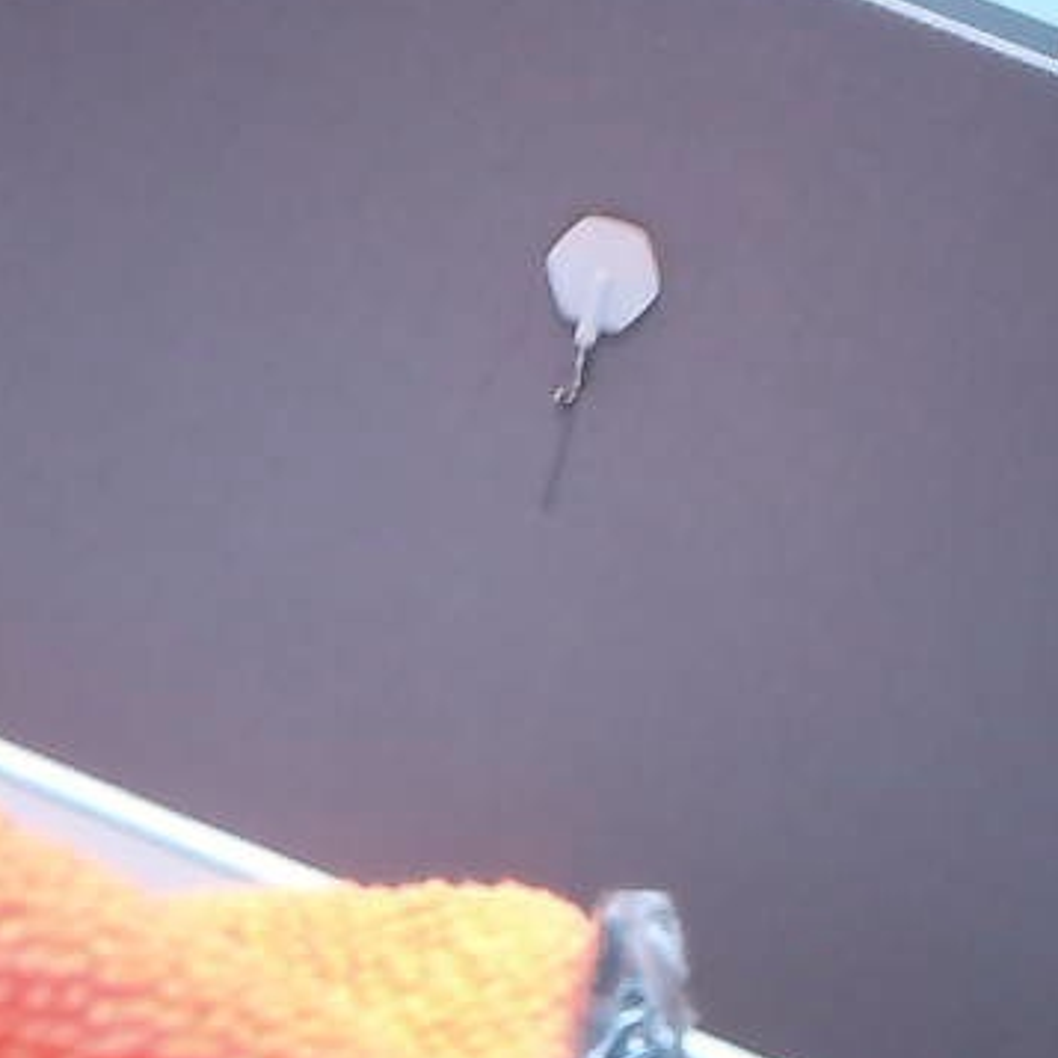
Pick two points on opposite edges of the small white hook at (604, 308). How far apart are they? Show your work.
Actual span ≈ 2.7 cm
Edge pixels: (559, 312), (654, 304)
Span in the image = sqrt((654 - 559)^2 + (312 - 304)^2) = 95 px
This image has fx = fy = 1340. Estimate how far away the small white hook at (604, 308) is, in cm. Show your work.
Distance from the camera = focal length * actual span / span in the image = 1340 * 2.7 / 95 = 38.1 cm
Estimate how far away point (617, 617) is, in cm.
40.1
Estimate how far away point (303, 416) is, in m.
0.396
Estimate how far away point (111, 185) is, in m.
0.382
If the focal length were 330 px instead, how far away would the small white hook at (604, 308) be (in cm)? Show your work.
Distance from the camera = focal length * actual span / span in the image = 330 * 2.7 / 95 = 9.4 cm
